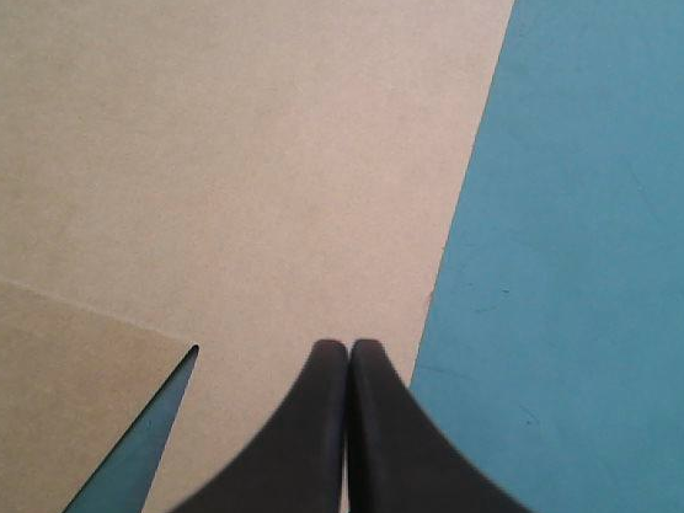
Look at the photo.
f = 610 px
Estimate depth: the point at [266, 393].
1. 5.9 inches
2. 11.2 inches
2. 11.2 inches
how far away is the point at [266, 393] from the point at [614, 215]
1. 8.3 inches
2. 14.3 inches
1. 8.3 inches
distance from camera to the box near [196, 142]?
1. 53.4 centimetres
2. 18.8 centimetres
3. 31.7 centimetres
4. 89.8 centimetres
3. 31.7 centimetres
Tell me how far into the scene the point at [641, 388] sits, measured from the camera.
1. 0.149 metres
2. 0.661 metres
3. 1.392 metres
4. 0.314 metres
4. 0.314 metres
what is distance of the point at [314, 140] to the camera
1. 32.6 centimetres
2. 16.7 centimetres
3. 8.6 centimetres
1. 32.6 centimetres
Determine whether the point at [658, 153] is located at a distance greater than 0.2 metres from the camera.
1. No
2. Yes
2. Yes
